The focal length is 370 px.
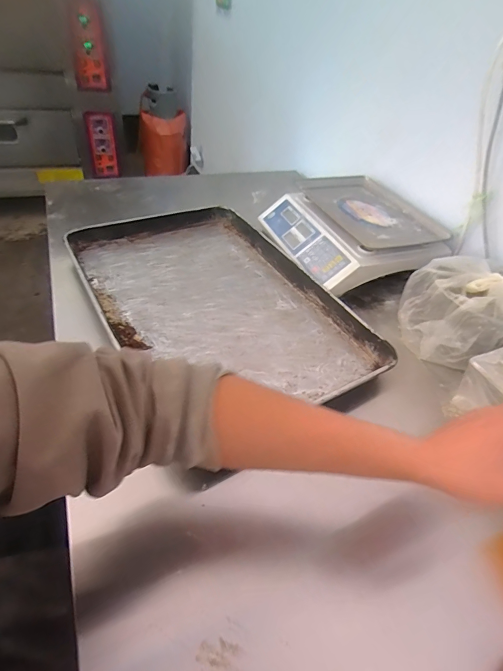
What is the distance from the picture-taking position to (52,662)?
0.534m

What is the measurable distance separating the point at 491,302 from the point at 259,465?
0.465 metres

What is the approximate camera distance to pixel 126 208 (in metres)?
1.083

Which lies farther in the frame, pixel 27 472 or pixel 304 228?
pixel 304 228

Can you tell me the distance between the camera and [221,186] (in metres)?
1.142

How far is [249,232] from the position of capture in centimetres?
90.6

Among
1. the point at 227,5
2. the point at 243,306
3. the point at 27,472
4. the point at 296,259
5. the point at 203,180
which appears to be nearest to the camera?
the point at 27,472

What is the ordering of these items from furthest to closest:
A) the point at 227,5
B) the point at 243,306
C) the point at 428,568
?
the point at 227,5 → the point at 243,306 → the point at 428,568

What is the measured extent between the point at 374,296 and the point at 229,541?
21.88 inches

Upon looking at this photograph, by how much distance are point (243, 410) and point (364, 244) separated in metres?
0.564

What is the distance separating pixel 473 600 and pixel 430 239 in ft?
2.052

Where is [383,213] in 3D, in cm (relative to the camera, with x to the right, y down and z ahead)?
(31.0, -28.6, 87.2)

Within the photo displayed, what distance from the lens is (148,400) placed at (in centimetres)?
29.6

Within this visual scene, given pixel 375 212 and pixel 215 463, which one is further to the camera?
pixel 375 212

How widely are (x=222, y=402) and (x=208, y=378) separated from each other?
2.4 centimetres

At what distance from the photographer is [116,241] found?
2.835 feet

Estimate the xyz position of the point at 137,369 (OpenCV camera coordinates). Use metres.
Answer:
(-0.092, 0.028, 0.301)

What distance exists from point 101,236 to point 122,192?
0.301m

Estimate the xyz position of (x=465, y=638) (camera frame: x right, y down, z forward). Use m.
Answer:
(0.276, 0.391, 0.481)

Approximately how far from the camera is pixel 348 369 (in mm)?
644

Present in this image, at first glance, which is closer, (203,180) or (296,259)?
(296,259)

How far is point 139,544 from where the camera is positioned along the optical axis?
0.583m

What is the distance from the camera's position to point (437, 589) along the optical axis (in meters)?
0.524
